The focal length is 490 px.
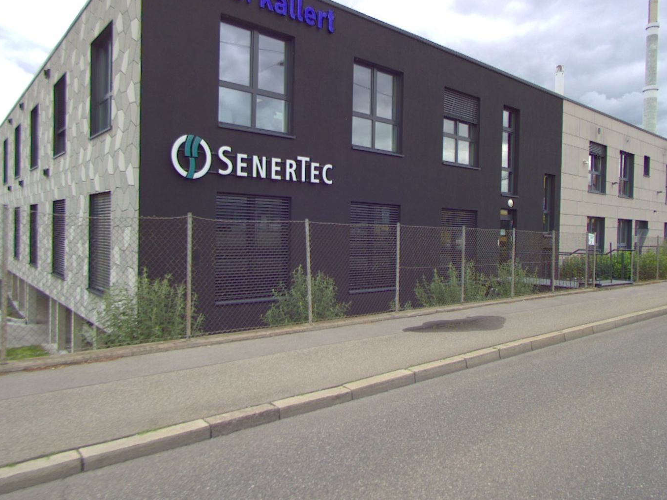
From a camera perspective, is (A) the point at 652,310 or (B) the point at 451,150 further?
(B) the point at 451,150

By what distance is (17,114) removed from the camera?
75.4 ft

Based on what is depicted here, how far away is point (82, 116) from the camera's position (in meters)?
13.2

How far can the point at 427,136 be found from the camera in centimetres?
1516

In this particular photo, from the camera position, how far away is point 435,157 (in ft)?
51.0

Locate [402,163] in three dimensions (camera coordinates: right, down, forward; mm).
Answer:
(2047, -2497, 14574)

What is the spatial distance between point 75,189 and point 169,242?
560cm

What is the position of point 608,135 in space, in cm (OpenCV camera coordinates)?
(1330, -535, 2381)

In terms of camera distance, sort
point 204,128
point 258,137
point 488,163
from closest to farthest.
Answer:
point 204,128, point 258,137, point 488,163

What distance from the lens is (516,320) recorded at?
863 cm

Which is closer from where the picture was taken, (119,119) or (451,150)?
(119,119)

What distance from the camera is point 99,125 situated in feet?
41.5

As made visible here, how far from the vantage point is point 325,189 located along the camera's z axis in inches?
499

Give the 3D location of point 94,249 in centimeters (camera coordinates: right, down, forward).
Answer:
(-632, -1, 1275)

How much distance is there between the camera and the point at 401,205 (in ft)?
48.2

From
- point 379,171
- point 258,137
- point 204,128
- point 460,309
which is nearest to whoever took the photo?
point 460,309

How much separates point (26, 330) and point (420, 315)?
19179mm

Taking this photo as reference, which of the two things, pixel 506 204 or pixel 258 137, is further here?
pixel 506 204

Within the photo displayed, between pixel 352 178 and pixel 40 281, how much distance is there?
1309 cm

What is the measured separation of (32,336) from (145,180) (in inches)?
558

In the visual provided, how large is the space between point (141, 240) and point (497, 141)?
43.2 feet

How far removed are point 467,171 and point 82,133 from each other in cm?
1195

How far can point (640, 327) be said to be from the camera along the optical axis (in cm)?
893
